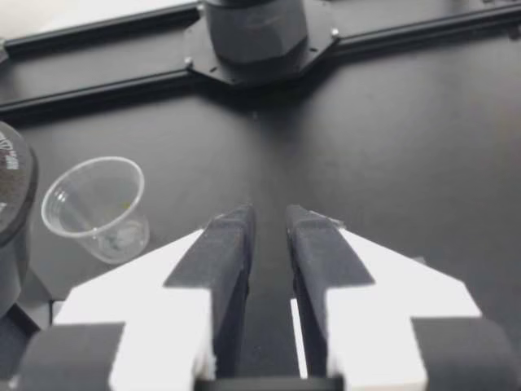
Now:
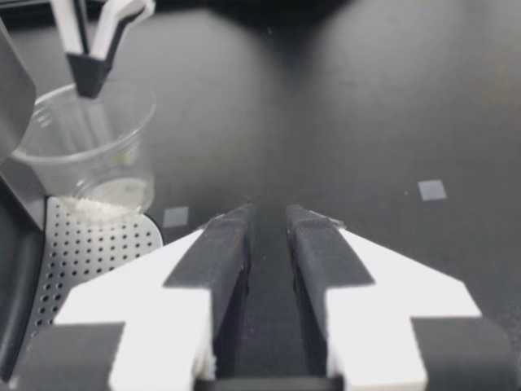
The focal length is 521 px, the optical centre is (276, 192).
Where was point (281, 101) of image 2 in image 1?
[270, 184]
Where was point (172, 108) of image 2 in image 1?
[169, 197]
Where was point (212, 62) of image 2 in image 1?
[205, 149]
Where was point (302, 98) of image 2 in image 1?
[289, 180]
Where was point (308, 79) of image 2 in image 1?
[295, 160]
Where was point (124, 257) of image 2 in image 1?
hidden
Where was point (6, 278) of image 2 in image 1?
out of view
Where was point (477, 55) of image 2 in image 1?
[451, 127]
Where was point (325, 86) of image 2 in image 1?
[310, 167]
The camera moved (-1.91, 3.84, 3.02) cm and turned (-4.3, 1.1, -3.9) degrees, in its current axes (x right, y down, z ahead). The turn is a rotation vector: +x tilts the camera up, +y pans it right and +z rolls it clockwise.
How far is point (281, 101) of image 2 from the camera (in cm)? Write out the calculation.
In image 1: (270, 184)
Lens distortion: small
With the camera's turn undone = (270, 184) rotated by (4.3, -1.1, 3.9) degrees = (262, 144)
Disparity in y = 144 − 101 = 43 px
Pixels from centre = 144 − 192 = -48 px
Depth = (focal length × move down − pixels from centre × move ahead) / disparity = (521 × 3.84 − (-48) × 3.02) / 43 = (2000.64 − (-144.96)) / 43 = 2145.6 / 43 = 49.9 cm
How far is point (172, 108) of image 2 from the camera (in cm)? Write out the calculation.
In image 1: (169, 197)
Lens distortion: small
With the camera's turn undone = (169, 197) rotated by (4.3, -1.1, 3.9) degrees = (159, 150)
Disparity in y = 150 − 108 = 42 px
Pixels from centre = 150 − 192 = -42 px
Depth = (focal length × move down − pixels from centre × move ahead) / disparity = (521 × 3.84 − (-42) × 3.02) / 42 = (2000.64 − (-126.84)) / 42 = 2127.48 / 42 = 50.7 cm
